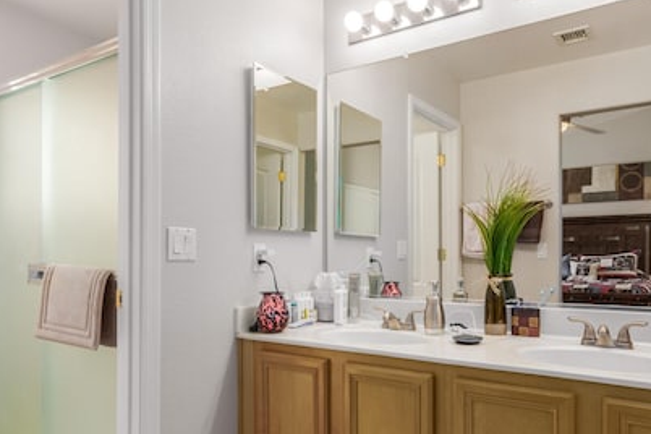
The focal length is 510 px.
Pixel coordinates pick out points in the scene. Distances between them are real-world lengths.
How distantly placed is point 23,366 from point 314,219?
1.53 meters

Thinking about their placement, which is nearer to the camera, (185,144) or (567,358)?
(567,358)

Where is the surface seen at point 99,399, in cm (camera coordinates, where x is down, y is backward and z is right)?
(74, -207, -91)

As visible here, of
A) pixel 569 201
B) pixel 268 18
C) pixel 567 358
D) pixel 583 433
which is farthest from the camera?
pixel 268 18

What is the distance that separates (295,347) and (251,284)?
38cm

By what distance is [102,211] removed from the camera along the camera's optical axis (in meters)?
2.12

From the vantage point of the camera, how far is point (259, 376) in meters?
1.91

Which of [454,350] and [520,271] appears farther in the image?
[520,271]

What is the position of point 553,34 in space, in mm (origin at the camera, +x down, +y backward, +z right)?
(-668, -1919, 844)

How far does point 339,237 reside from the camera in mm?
2453

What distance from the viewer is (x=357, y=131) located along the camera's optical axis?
8.06 ft

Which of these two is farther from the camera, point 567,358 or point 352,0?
point 352,0

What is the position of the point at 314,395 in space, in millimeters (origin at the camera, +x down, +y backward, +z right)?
(619, -1727, -35)

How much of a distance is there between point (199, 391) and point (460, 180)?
1.31 metres

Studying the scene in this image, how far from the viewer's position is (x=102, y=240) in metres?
2.10

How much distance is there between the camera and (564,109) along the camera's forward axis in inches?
74.0

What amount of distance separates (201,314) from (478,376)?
0.99 m

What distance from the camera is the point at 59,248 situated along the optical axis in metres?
2.30

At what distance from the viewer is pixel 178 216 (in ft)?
5.90

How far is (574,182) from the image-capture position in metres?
1.82

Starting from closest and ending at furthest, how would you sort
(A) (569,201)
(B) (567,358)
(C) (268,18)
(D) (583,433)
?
1. (D) (583,433)
2. (B) (567,358)
3. (A) (569,201)
4. (C) (268,18)

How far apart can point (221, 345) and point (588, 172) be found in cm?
148

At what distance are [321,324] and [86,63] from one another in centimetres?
144
